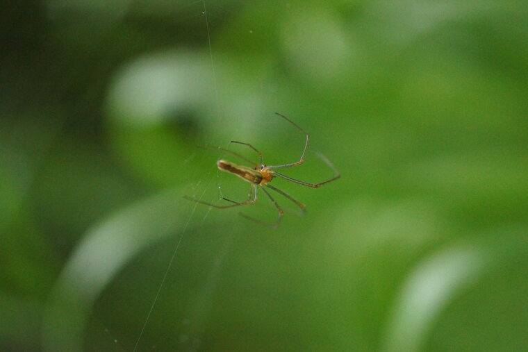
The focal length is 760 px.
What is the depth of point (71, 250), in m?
0.141
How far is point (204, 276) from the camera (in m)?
0.140
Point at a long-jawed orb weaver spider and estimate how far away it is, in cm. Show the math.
Position in the image: (265, 178)
Edges: (184, 197), (331, 164)
Size in pixels = √((331 - 184)² + (197 - 164)²) = 151 px
Actual size ≈ 2.5 cm
Depth = focal length · actual size / size in pixels = 760 · 2.5 / 151 = 12.6 cm
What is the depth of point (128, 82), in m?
0.139
